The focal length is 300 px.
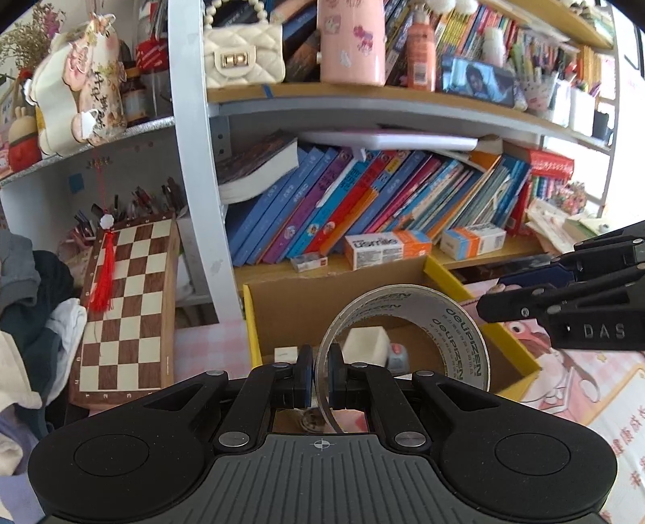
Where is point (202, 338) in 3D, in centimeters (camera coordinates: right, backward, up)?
(-18.0, -41.7, -8.9)

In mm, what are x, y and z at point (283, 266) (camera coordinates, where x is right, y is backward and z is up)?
(-67, -504, 20)

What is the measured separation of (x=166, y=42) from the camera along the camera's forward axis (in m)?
0.306

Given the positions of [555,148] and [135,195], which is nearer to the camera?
[135,195]

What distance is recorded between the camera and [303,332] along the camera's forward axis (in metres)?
0.386

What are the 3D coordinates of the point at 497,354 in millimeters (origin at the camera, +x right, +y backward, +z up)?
(177, -263, -77)

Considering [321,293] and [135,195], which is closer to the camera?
[321,293]

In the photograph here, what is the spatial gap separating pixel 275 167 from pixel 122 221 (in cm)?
26.6

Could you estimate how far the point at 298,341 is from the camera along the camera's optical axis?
1.287ft

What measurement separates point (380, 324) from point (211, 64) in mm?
412

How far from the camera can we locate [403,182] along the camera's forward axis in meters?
0.490

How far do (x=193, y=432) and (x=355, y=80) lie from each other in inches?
14.94

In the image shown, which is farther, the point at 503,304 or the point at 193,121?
the point at 193,121

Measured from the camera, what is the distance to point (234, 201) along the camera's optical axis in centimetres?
40.1

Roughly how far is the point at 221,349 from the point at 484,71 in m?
0.598

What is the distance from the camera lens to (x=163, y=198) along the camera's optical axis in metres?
0.556

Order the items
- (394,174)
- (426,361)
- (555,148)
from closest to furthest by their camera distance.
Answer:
(426,361), (394,174), (555,148)

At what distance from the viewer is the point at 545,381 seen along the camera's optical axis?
1.046 feet

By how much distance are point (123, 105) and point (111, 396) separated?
391mm

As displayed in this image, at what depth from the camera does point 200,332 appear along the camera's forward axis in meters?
0.429

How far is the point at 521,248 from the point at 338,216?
42.5cm

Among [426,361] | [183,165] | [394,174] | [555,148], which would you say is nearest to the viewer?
[183,165]

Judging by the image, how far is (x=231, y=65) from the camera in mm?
282
